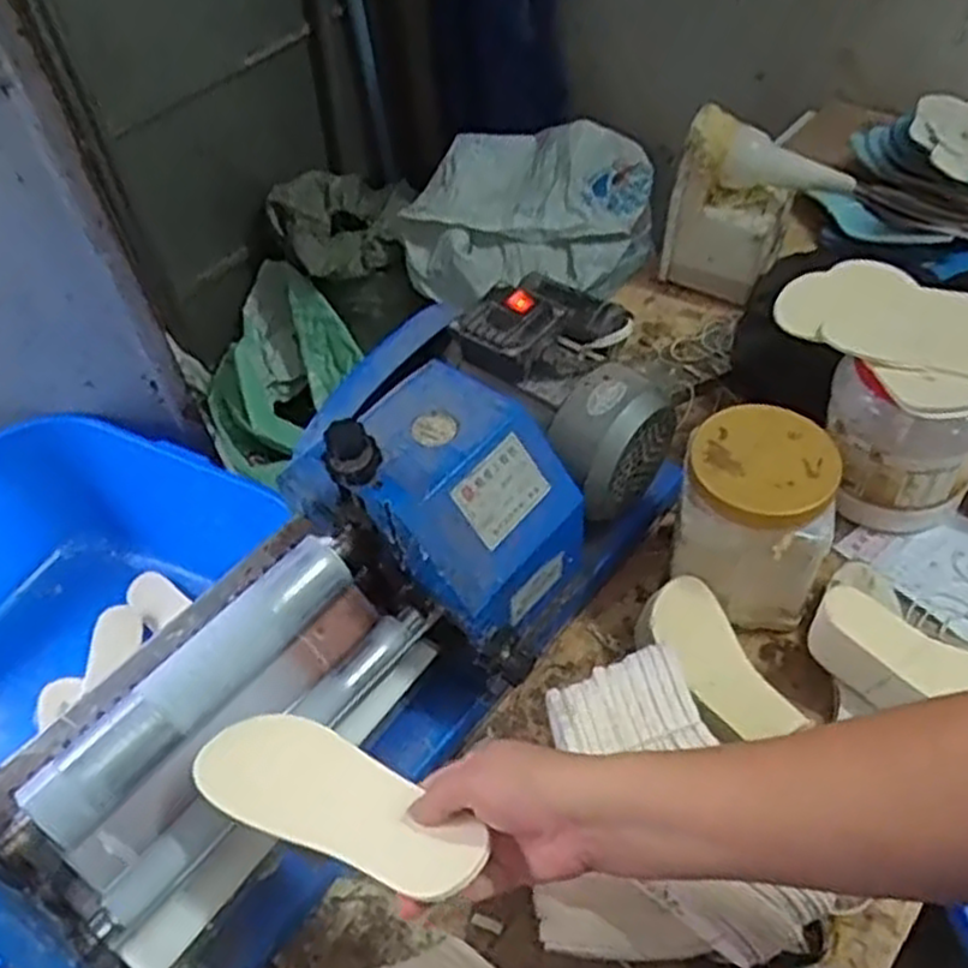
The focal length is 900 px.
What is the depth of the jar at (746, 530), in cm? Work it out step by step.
Opposite edges: (755, 403), (755, 630)
Physical size ≈ 19.2 cm
Size in the image = 630 - 403 = 227 px
Distance from the camera = focal length * physical size / size in the image = 900 * 19.2 / 227 = 76.1 cm
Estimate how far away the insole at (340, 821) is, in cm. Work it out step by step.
Opposite edges: (207, 742), (484, 867)
Physical size ≈ 18.5 cm
Size in the image = sqrt((484 - 207)^2 + (867 - 742)^2) = 304 px
Distance from the camera = focal length * physical size / size in the image = 900 * 18.5 / 304 = 54.8 cm
